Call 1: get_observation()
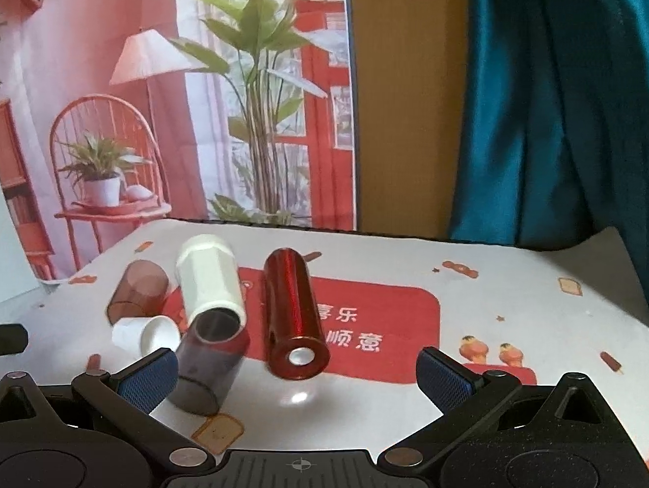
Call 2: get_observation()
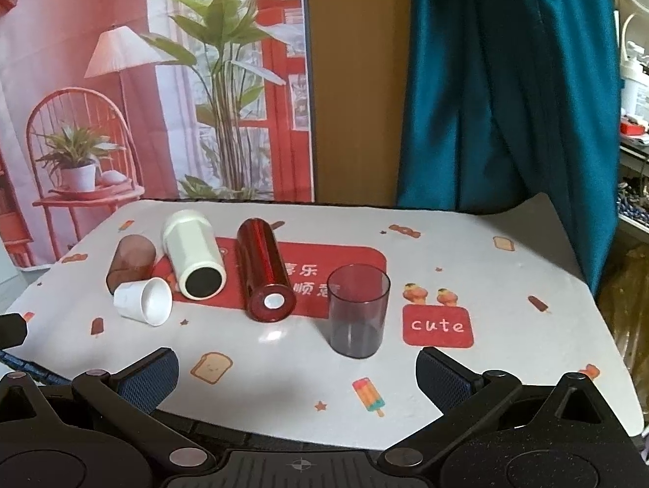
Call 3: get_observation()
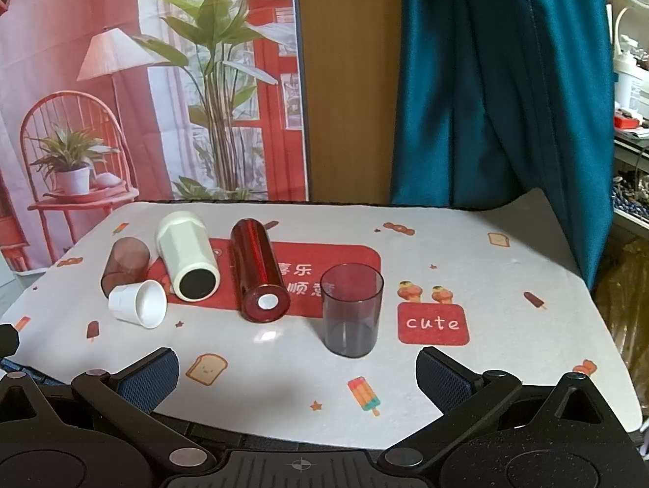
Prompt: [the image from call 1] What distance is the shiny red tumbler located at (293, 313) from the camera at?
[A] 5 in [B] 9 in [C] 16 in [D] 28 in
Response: C

